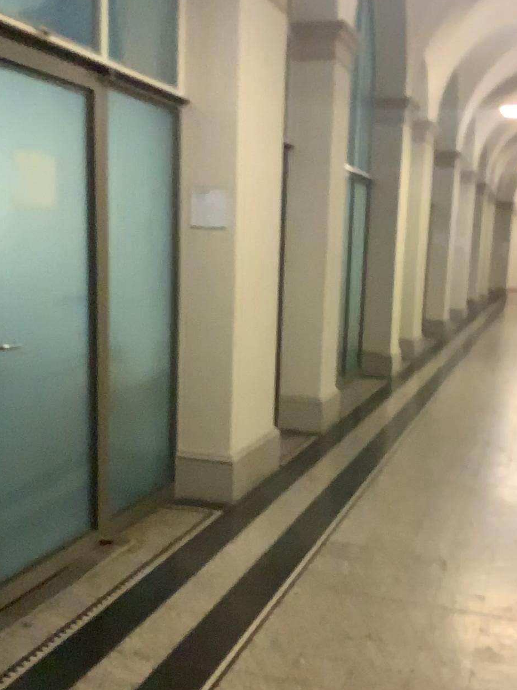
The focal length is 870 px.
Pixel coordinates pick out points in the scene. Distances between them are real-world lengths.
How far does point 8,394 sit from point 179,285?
5.24 ft

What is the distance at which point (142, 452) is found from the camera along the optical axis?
4.60 metres

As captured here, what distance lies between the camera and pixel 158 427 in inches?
187

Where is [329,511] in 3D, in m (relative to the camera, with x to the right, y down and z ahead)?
(0.40, 0.92, 4.80)

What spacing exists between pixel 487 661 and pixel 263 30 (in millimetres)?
3480

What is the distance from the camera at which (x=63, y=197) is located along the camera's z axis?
381 centimetres

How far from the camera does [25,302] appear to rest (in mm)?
3520

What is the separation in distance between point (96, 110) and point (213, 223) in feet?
3.63

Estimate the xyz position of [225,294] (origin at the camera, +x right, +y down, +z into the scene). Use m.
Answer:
(-0.18, -0.28, 4.88)

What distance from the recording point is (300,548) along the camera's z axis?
4.23 metres

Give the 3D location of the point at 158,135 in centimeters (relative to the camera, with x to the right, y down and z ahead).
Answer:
(-51, -107, 457)

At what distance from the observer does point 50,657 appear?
121 inches

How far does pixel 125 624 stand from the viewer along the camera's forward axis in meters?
3.36

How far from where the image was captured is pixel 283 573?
12.8 feet

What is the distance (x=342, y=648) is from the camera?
3.18m
